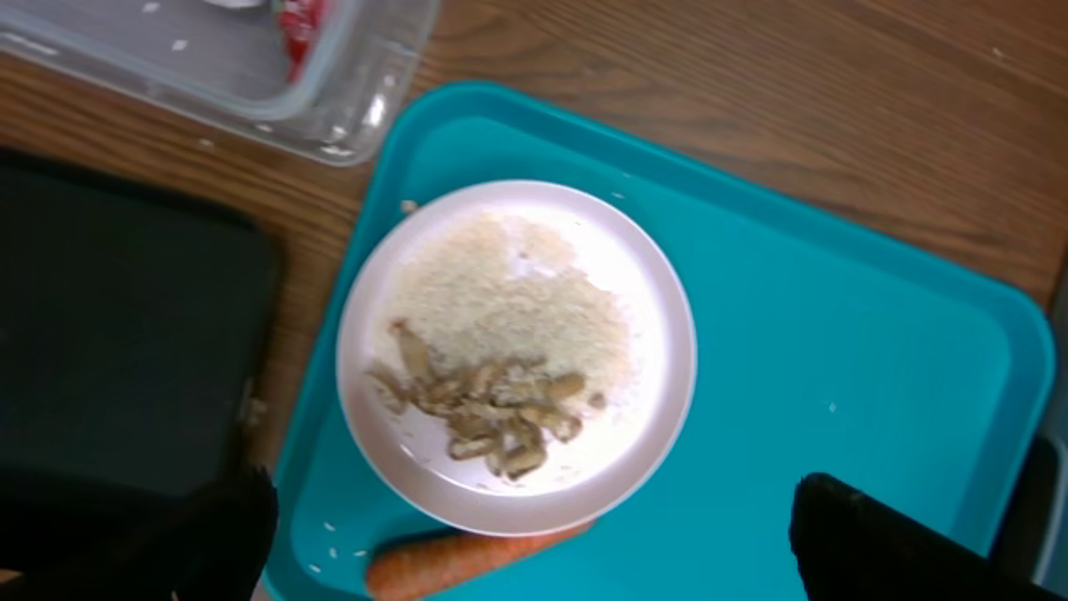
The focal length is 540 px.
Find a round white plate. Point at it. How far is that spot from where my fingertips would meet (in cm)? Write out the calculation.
Where the fingertips would meet: at (530, 494), depth ≈ 9.5 cm
Round white plate: at (594, 469), depth ≈ 30.6 cm
Forward = object depth - fingertip depth = 30.6 - 9.5 = 21.1 cm
Right of the fingertips ≈ 3.4 cm
Down from the fingertips ≈ 6.1 cm
Distance = √(forward² + right² + down²) = √(21.1² + 3.4² + 6.1²) = 22.2 cm
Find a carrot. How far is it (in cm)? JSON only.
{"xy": [421, 568], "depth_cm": 28.5}
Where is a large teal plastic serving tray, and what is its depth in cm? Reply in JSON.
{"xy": [876, 353], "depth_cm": 32.6}
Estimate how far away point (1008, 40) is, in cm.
32.4
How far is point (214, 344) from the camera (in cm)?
28.3
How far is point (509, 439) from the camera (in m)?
0.296
